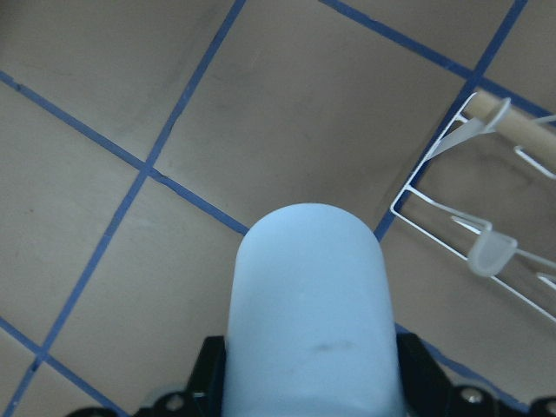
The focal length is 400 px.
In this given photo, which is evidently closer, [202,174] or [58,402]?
[202,174]

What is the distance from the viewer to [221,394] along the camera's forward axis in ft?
0.45

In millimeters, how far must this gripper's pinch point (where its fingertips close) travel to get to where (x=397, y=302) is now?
245

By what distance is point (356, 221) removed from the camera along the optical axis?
0.17 metres

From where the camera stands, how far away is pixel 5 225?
452mm

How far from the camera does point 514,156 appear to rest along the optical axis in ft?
1.19

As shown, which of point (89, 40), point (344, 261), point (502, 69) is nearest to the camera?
point (344, 261)

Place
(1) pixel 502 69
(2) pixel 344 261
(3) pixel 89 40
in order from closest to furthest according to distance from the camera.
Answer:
(2) pixel 344 261
(1) pixel 502 69
(3) pixel 89 40

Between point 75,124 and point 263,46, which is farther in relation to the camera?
point 75,124

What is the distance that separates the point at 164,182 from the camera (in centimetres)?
42.1

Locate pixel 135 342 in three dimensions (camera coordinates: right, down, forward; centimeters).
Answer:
(-15.3, 14.2, 42.7)

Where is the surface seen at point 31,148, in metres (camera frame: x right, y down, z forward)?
(-0.275, -0.067, 0.447)

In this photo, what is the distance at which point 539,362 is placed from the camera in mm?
360

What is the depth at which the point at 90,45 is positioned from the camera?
1.428 feet

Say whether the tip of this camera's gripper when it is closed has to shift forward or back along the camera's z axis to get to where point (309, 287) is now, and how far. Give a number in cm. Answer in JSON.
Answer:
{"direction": "back", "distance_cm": 2.0}

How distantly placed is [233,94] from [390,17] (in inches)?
6.61

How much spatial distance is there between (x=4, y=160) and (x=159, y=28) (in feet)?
0.75

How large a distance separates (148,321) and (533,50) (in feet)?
1.49

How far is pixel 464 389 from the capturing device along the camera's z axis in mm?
109

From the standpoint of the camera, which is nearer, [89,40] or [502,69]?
[502,69]

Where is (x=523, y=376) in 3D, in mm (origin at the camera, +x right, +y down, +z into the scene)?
(220, 152, 363)

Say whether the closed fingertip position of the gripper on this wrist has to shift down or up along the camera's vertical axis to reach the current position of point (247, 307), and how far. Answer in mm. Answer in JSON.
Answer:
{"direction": "up", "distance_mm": 22}

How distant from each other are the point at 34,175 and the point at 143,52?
0.18 m

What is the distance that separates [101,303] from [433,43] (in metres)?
0.43

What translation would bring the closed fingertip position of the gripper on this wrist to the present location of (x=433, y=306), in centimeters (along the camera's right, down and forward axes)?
(13.1, 3.3, 21.7)

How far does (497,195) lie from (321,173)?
0.530 feet

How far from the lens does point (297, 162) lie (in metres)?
0.40
